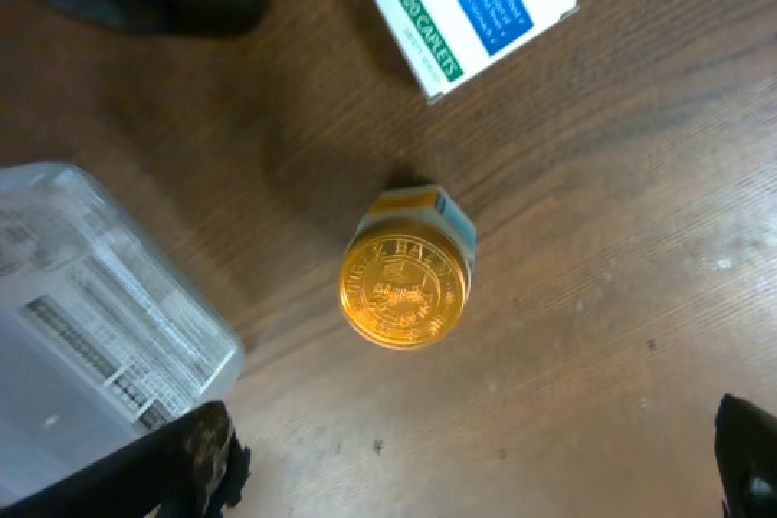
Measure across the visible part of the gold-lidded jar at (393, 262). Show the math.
Real size ~ 3.8 cm
Opposite edges: (345, 253), (471, 278)
Size in the image = sqrt((471 - 345)**2 + (278 - 253)**2) = 128 px
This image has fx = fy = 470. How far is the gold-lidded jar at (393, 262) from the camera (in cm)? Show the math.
Distance from the camera = focal length * real size / size in the image = 470 * 3.8 / 128 = 14.0 cm
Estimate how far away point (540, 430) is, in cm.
22.4
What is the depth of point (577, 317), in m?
0.198
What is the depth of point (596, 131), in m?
0.168
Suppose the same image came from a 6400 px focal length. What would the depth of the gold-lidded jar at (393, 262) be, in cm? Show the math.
Distance from the camera = focal length * real size / size in the image = 6400 * 3.8 / 128 = 190.0 cm
